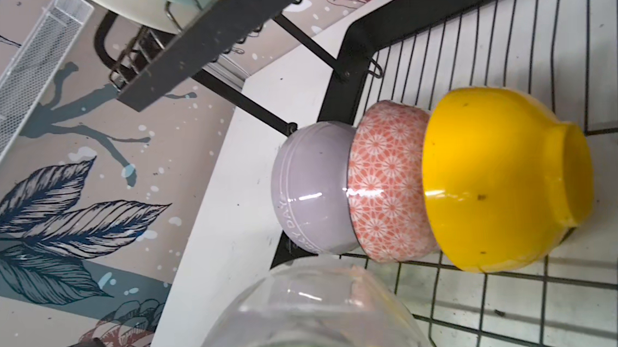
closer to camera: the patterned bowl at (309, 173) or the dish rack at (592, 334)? The dish rack, it seems.
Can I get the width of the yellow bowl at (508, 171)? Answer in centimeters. I'd say 9.0 cm.
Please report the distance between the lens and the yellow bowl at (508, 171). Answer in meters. 0.183 m or so.
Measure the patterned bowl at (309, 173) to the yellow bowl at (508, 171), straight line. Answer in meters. Looks like 0.147 m.
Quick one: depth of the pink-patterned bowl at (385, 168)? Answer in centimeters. The pink-patterned bowl at (385, 168) sits about 23.2 cm away.
